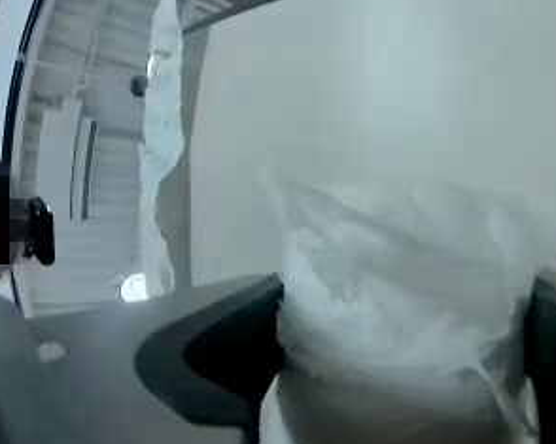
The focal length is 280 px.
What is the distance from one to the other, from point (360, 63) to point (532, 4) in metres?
0.115

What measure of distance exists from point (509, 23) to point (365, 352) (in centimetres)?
15.4

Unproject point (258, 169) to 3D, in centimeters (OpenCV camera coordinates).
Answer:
(-2.0, -4.9, 28.5)

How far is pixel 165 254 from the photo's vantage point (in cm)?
56.4

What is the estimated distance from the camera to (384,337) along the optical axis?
70mm

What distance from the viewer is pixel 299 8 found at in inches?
8.31

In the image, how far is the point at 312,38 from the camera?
200mm

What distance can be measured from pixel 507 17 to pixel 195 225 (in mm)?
453

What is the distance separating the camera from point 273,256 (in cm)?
28.3

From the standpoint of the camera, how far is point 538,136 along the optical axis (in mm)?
86

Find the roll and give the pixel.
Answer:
(405,274)

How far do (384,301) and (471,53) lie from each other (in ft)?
0.423

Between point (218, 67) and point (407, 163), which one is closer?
point (407, 163)

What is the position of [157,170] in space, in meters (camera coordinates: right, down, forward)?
(-0.199, -0.075, 0.495)

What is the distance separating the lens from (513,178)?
0.330 feet

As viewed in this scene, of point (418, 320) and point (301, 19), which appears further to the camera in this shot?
point (301, 19)

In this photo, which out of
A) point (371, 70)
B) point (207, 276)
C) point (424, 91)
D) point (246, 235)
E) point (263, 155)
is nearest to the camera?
point (424, 91)

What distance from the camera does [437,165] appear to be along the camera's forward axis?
13.3 centimetres
